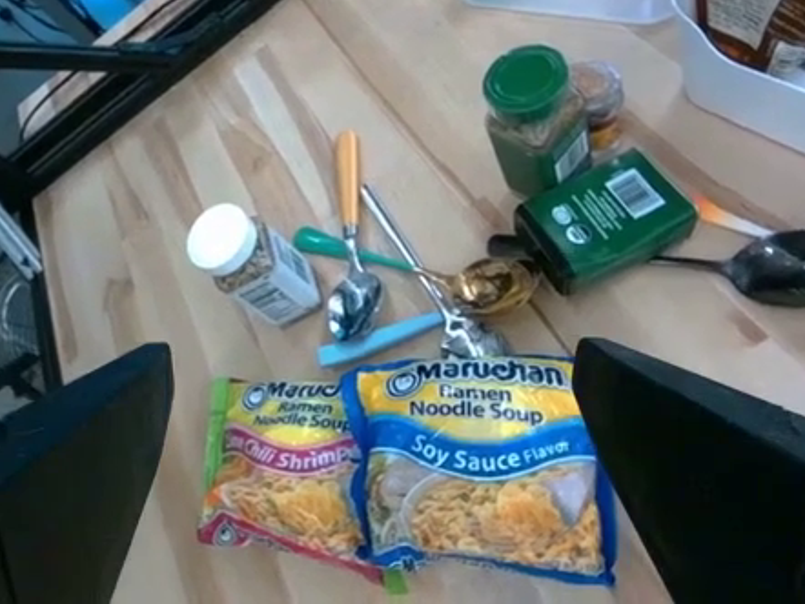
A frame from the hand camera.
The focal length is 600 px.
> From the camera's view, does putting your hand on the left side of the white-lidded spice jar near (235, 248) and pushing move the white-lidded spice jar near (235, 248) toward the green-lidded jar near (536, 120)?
yes
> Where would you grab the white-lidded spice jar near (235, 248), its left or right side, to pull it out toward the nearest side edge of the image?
left
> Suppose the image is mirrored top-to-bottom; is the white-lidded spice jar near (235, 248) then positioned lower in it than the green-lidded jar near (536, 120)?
no
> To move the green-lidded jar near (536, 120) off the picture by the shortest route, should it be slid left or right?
right
